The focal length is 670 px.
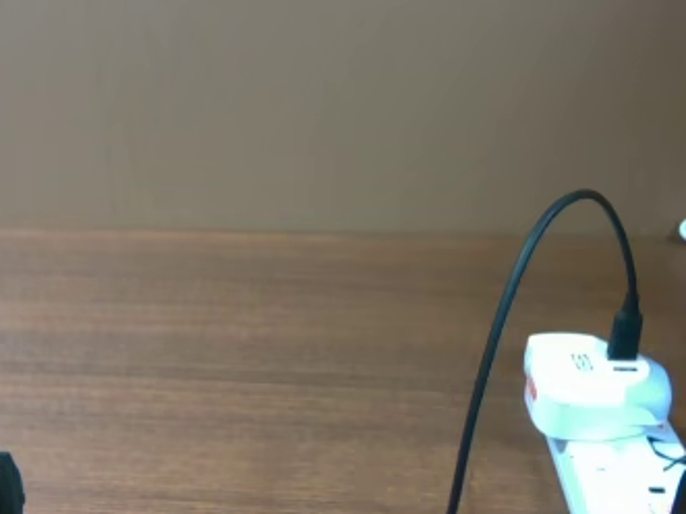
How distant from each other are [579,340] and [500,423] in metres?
0.070

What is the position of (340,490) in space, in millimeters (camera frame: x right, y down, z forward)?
(-1, 120, 348)

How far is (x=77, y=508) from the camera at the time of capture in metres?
0.336

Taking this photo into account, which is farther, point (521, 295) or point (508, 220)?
point (508, 220)

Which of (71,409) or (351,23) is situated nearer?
(71,409)

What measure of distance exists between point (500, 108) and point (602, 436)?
1.111ft

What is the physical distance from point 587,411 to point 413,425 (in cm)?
10.2

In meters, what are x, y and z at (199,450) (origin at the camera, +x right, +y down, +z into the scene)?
(-0.079, 0.107, 0.373)

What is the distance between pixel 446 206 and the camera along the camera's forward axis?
637mm

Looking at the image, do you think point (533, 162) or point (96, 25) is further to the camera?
point (533, 162)

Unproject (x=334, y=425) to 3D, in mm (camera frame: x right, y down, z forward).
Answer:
(-5, 99, 394)

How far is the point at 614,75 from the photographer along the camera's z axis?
0.580m

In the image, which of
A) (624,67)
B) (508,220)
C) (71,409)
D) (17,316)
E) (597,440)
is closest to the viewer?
(597,440)

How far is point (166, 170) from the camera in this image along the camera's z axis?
62.4cm

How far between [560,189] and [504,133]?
0.079 metres

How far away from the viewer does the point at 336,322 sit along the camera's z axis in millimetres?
498

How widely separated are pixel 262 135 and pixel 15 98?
221mm

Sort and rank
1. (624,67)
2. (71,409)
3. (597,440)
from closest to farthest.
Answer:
(597,440), (71,409), (624,67)

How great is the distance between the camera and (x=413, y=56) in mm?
576

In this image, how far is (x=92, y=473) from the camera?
0.358 metres

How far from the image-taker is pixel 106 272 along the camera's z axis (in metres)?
0.568

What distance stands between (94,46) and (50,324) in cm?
24.4

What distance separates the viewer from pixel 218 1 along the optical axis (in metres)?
0.557
